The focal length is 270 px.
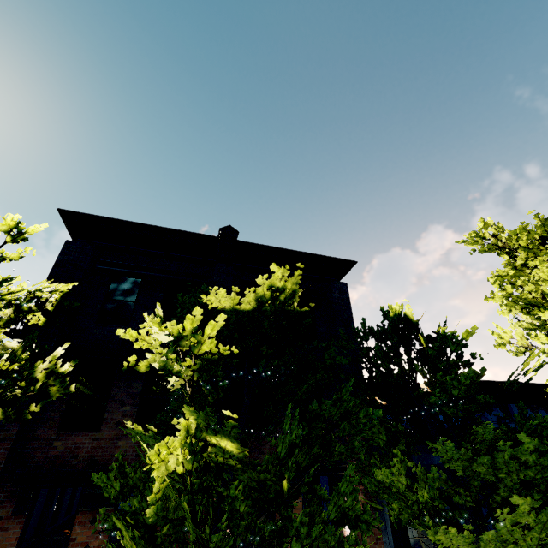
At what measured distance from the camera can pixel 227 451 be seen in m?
3.80

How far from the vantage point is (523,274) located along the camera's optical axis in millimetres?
12195

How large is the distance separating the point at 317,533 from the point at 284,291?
4098mm

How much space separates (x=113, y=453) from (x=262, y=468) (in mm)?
5377

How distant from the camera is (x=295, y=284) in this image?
6.36 metres

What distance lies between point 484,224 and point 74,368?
18.0 metres

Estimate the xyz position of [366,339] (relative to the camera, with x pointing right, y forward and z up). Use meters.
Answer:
(2.77, 8.24, -1.97)

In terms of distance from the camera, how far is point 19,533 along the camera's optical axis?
6.09 m

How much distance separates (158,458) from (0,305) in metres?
5.67

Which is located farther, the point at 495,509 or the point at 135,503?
the point at 495,509

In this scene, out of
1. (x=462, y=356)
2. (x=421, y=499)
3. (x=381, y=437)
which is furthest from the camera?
(x=462, y=356)

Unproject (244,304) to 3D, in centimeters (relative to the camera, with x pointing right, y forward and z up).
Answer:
(-64, 595, -66)

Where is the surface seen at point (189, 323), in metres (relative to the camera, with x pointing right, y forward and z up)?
(-1.25, 4.07, -0.73)

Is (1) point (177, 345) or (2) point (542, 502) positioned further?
(2) point (542, 502)

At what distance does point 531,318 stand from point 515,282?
5.91 ft

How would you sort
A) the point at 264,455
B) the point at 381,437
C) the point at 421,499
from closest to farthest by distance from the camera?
the point at 421,499 < the point at 381,437 < the point at 264,455

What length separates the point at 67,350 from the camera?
26.1 feet

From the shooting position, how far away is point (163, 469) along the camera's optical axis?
3.37 metres

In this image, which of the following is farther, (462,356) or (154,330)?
(462,356)

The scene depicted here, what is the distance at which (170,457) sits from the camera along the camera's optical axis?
3.47 m

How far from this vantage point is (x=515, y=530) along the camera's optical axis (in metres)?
4.85

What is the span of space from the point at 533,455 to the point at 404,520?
2712 millimetres

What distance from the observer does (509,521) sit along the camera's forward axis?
4.83m
